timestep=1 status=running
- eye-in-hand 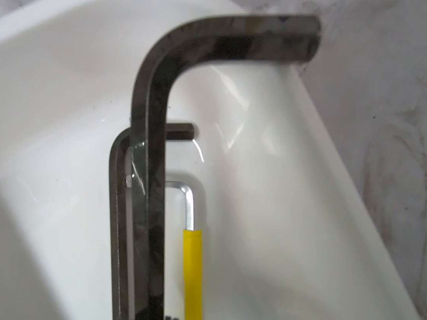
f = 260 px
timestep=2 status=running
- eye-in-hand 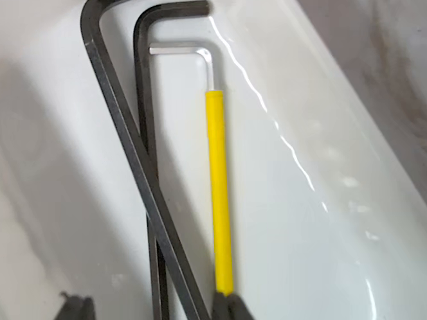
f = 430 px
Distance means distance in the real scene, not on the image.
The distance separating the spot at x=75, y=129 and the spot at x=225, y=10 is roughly 9.9 centimeters.
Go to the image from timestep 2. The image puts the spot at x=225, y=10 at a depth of 22.3 centimeters.
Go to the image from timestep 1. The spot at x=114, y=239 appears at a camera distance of 11.7 centimeters.
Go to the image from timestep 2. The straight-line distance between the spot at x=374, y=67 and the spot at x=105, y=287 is 18.1 centimeters.
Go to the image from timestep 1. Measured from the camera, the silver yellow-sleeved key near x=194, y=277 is 12.4 centimeters away.
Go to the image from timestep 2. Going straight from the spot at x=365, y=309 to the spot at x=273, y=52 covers 12.9 centimeters.
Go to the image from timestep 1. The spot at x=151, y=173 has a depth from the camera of 8.0 centimeters.
